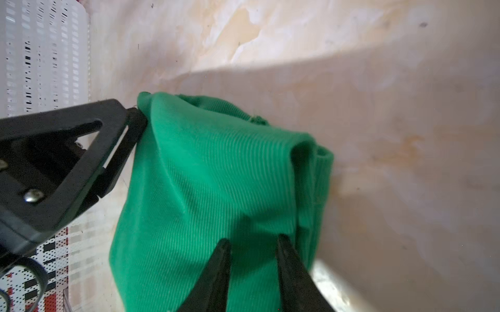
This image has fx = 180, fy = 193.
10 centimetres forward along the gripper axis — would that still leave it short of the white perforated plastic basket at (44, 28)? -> Yes
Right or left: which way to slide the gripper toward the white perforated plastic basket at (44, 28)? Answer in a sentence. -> It's left for the white perforated plastic basket at (44, 28).
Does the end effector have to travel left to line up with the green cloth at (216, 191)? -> Yes
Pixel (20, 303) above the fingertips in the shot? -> No.
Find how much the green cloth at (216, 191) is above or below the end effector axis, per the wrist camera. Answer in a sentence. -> I'd say 2.2 centimetres up.
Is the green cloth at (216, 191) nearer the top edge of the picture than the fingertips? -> Yes.
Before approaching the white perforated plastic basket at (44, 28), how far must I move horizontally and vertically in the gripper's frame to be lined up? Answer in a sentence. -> The alignment correction needed for the white perforated plastic basket at (44, 28) in the gripper's own frame is 32.5 centimetres left and 12.6 centimetres up.
